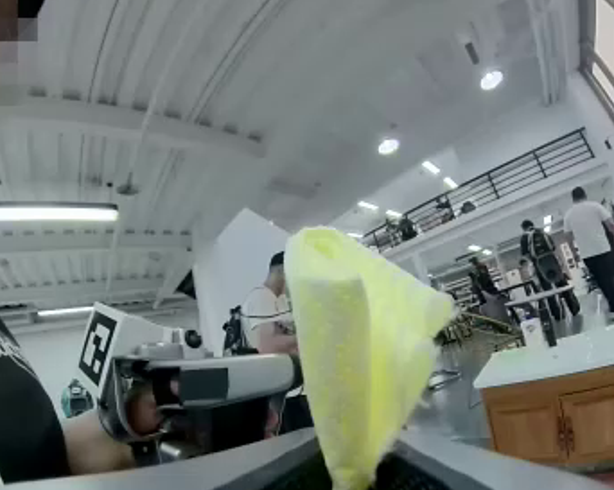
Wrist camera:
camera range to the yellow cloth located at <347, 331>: 7 cm
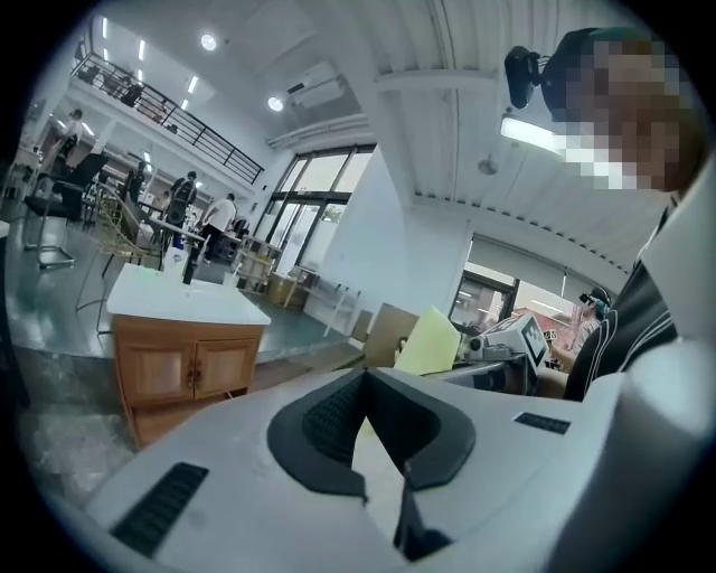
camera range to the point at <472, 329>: 221 cm
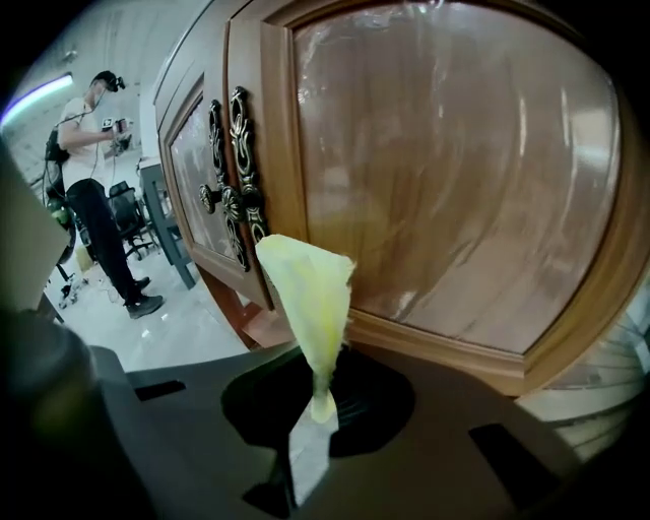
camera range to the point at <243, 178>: 8 cm
